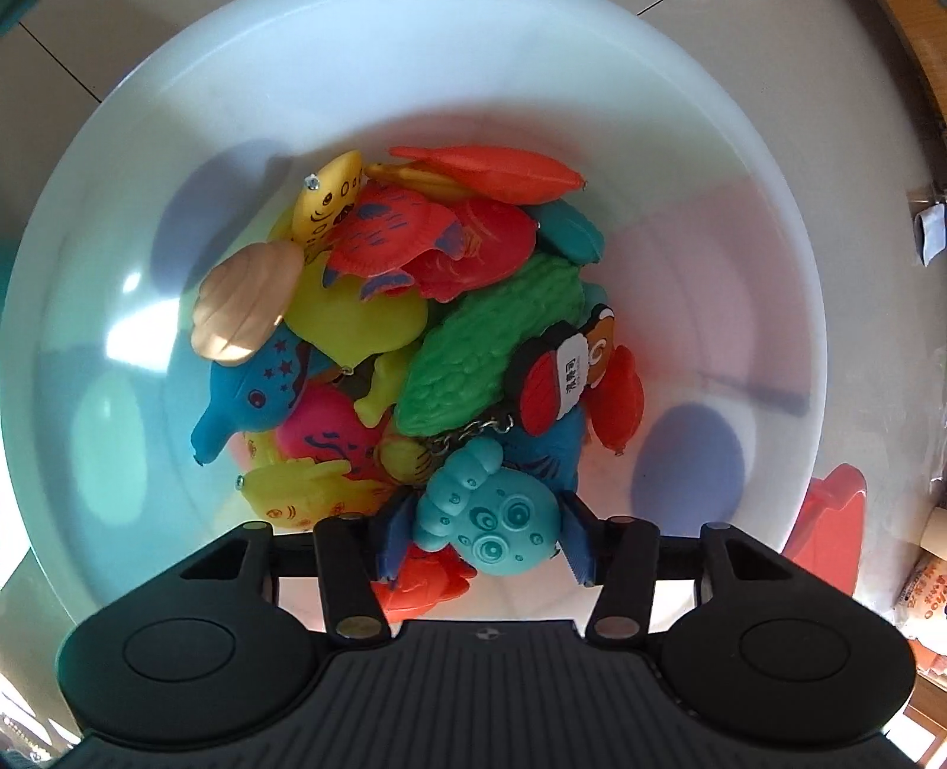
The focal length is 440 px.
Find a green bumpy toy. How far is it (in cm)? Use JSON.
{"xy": [455, 375], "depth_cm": 10.2}
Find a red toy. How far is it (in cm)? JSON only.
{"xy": [521, 177], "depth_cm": 9.3}
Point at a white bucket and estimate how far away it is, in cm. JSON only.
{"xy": [524, 70], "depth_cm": 8.4}
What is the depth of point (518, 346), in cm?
10.6
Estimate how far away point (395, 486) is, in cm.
11.5
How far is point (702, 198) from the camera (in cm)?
9.4
